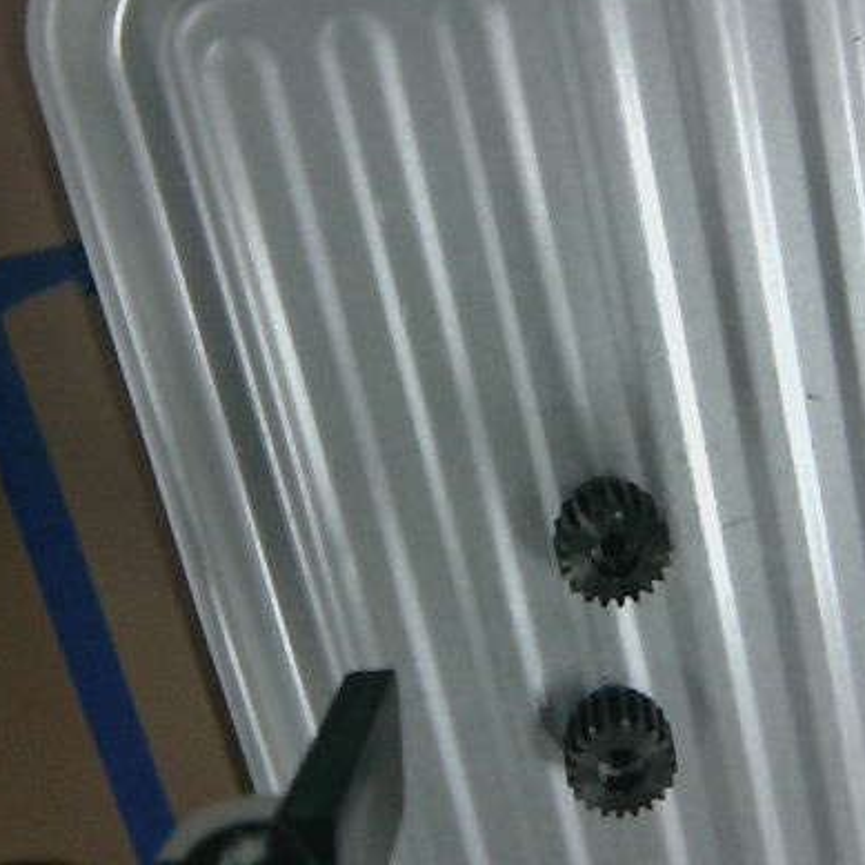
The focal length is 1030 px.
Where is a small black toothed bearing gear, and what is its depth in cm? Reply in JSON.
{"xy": [621, 766], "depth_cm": 20.2}
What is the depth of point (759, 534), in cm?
20.4
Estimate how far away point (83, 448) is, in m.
0.19
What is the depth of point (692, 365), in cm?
19.5
